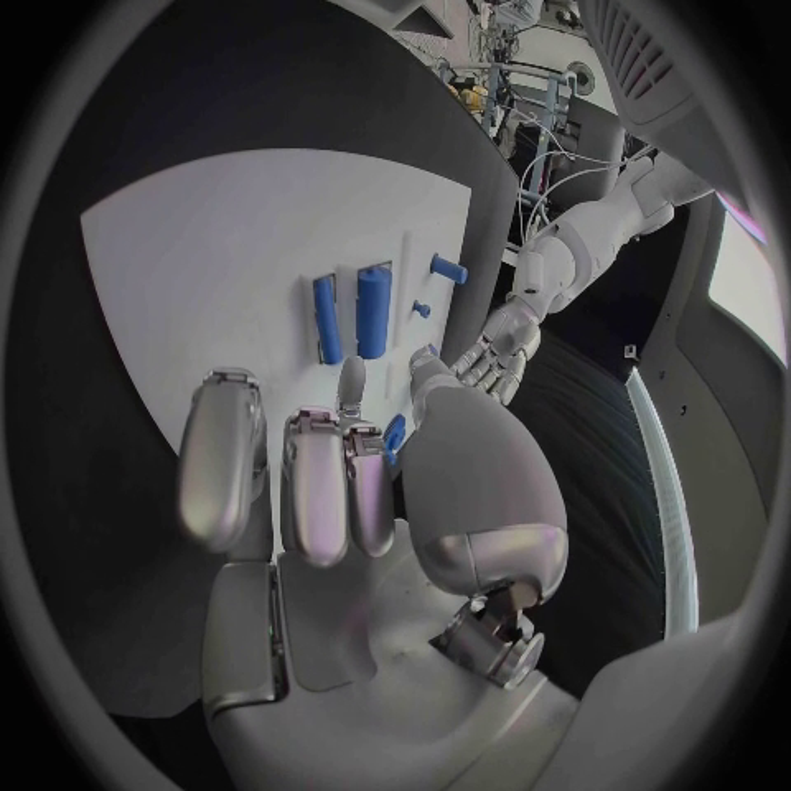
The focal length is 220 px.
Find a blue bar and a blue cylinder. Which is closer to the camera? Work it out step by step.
Blue bar: at (322, 289), depth ≈ 13.4 cm
Blue cylinder: at (374, 284), depth ≈ 15.4 cm
Depths: 13.4 < 15.4
Closer to the camera: blue bar
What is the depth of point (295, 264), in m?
0.127
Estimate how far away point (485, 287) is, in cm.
52.7
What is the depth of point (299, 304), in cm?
14.3
